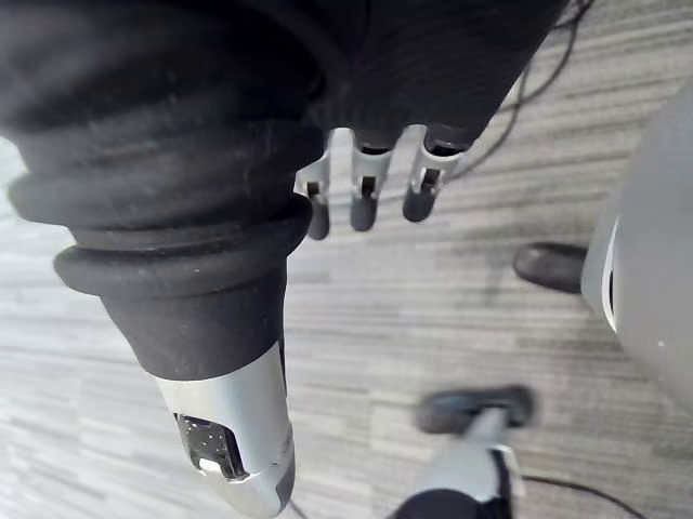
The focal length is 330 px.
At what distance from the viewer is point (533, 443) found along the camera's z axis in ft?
1.814

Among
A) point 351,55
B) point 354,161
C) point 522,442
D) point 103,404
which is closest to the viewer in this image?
point 351,55

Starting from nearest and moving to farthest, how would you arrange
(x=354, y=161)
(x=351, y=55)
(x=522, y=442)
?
(x=351, y=55) → (x=354, y=161) → (x=522, y=442)

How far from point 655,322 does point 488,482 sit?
0.262 meters

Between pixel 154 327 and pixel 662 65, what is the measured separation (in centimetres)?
74.5

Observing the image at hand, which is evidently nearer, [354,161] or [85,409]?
[354,161]

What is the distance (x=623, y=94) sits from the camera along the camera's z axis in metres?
0.504

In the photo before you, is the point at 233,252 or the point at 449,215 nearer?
the point at 233,252

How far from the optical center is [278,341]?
7.7 centimetres

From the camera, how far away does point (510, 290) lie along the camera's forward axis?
566mm

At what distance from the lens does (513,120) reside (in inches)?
22.00

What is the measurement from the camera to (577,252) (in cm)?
52.1

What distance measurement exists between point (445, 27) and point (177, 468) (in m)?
1.065

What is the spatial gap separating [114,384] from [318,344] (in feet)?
2.206

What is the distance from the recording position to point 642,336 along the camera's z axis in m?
0.170

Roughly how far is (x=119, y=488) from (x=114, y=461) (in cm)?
7.8

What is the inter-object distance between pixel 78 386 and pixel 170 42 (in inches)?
51.24

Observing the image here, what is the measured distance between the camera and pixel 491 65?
0.074m

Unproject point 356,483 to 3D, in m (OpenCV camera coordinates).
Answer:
(0.037, 0.436, 0.672)

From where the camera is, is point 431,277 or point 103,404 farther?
point 103,404

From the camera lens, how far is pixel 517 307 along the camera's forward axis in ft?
1.844

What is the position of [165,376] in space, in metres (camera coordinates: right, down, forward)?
(-0.035, 0.021, 0.066)

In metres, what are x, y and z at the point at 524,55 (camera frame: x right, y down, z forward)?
(0.041, -0.048, 0.073)
